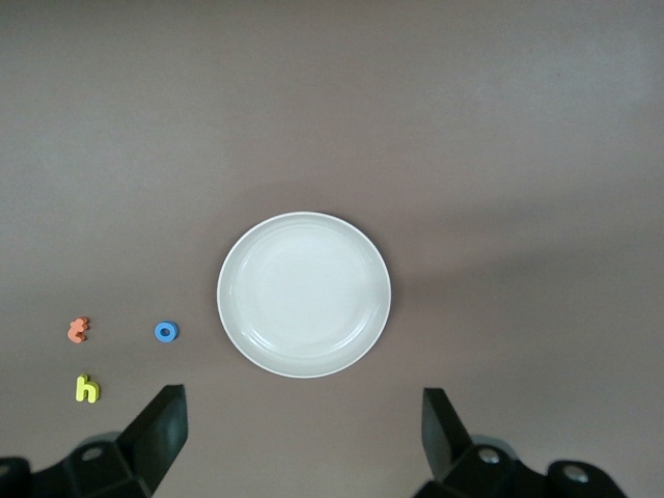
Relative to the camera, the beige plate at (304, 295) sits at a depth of 480 millimetres.
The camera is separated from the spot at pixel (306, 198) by 462 millimetres.
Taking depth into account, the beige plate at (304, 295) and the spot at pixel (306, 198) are 114 millimetres apart.
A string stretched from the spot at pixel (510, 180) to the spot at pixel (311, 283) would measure 263 millimetres.
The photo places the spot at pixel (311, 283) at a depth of 478 millimetres.
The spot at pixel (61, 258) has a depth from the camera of 465 millimetres.
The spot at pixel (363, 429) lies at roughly 521 millimetres from the camera.
